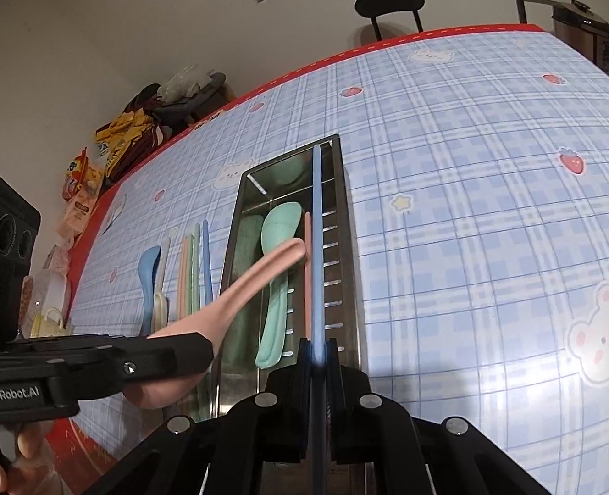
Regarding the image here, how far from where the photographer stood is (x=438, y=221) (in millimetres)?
183

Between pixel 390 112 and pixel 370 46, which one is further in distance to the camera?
pixel 370 46

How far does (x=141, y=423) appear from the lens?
0.713 feet

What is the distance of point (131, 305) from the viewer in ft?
1.061

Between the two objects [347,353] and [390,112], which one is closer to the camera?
[347,353]

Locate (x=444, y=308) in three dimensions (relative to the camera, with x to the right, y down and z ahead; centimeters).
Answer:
(8.4, 3.5, 15.2)

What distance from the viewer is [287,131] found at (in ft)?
1.120

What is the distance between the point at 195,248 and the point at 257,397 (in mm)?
252

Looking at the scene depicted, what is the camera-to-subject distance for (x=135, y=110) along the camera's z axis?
920mm

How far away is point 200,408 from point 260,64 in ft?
4.230

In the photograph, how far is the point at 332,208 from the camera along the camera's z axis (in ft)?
0.602

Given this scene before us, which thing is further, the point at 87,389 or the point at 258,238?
the point at 258,238

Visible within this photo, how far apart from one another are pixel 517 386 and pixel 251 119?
0.464 m

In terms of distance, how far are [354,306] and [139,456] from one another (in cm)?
12.0

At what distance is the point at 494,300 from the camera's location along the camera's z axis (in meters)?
0.139

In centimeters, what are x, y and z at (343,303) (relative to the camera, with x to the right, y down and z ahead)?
(2.1, 3.0, 14.7)

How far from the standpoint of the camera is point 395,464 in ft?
0.156
